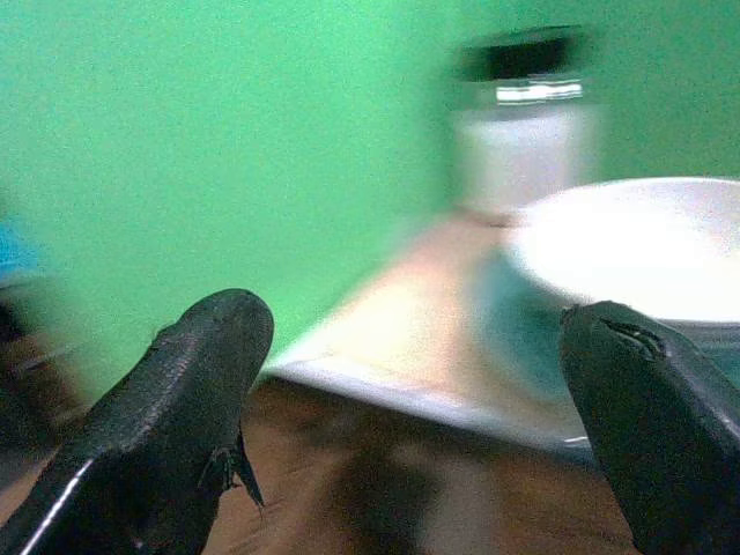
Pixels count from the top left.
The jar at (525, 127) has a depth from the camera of 15.7 inches.
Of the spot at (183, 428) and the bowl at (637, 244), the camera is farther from the bowl at (637, 244).
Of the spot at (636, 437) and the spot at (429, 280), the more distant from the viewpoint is the spot at (429, 280).
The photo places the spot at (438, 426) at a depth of 11.2 inches.
